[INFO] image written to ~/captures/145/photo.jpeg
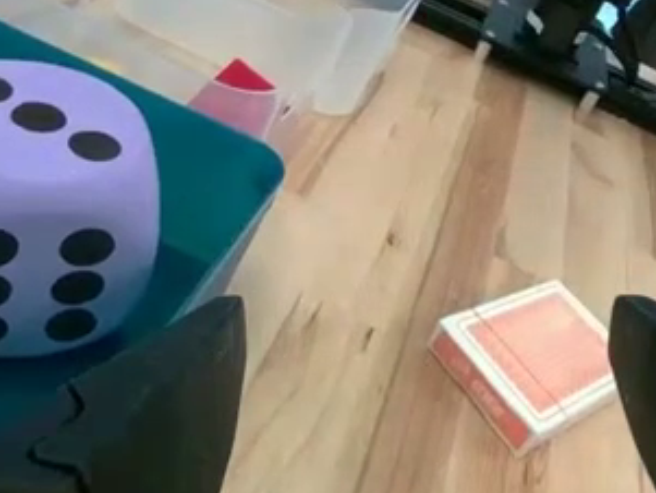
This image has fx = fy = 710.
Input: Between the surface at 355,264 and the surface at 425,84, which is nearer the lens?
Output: the surface at 355,264
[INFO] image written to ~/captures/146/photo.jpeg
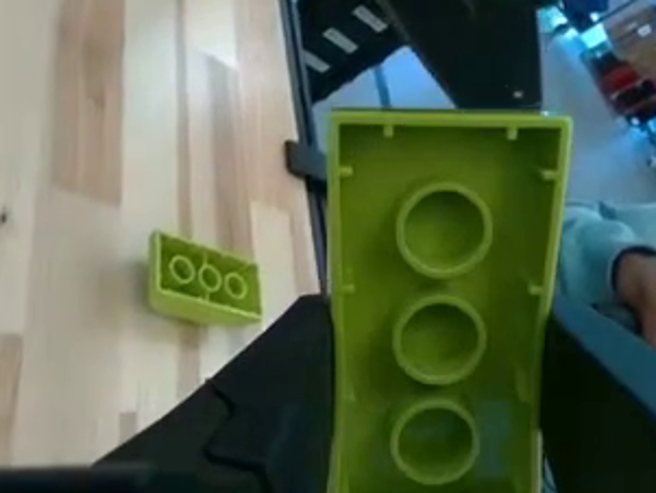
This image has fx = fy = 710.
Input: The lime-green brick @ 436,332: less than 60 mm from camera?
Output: no
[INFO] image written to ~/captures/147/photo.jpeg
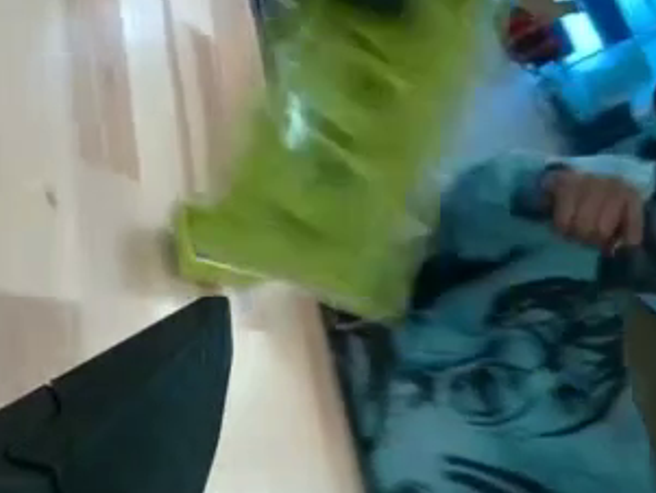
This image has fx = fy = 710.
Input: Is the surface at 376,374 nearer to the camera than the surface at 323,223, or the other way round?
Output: the surface at 323,223
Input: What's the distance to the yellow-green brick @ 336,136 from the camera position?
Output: about 120 mm
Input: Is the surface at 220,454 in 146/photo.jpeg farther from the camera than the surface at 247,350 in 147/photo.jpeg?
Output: no
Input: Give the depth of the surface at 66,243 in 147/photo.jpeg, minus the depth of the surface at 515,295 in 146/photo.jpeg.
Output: 223 mm
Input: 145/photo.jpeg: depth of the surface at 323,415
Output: about 290 mm
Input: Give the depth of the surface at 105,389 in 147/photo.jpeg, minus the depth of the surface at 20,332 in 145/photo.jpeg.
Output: -174 mm
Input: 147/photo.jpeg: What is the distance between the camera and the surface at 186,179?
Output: about 411 mm
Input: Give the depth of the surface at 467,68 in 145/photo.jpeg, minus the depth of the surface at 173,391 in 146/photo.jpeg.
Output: 270 mm
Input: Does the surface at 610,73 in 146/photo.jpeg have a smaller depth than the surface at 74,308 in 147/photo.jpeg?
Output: no
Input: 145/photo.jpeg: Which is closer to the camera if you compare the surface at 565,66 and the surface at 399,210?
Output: the surface at 399,210
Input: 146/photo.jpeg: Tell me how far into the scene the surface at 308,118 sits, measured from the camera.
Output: about 521 mm
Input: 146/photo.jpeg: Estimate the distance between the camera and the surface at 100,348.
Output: about 314 mm
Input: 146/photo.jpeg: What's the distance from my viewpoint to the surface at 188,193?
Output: about 394 mm
